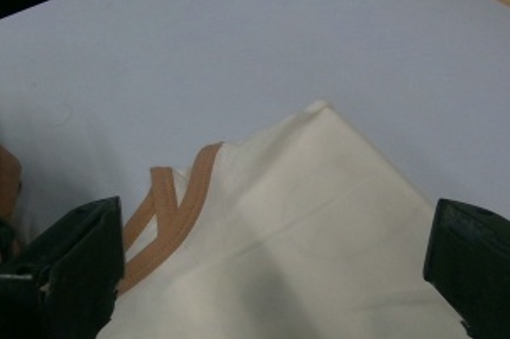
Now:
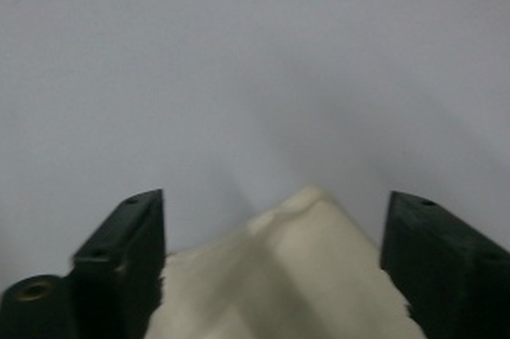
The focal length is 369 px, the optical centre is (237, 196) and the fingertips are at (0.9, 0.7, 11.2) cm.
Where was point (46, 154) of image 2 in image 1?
[136, 96]
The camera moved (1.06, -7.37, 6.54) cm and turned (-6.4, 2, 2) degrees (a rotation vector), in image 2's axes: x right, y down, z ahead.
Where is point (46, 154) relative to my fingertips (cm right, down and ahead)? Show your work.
In image 1: (136, 96)
Lens distortion: small
With the camera's turn undone = (136, 96) rotated by (6.4, -2, -2) degrees = (114, 53)
Parallax in y = 53 − 154 = -101 px
Pixels from centre = 53 − 196 = -143 px
Depth = (focal length × move down − pixels from centre × move ahead) / parallax = (369 × (-7.37) − (-143) × 6.54) / (-101) = (-2719.53 − (-935.22)) / (-101) = -1784.31 / (-101) = 17.7 cm
Right of the camera = (x − centre x) × depth / focal length = (46 − 237) × 17.7 / 369 = -9.2 cm
Down from the camera = (y − centre y) × depth / focal length = (154 − 196) × 17.7 / 369 = -2.0 cm
Offset = (right, down, depth) − fingertips = (-9.2, -2.0, 17.7) − (0.9, 0.7, 11.2) = (-10.1, -2.7, 6.5) cm
Between the fingers? no
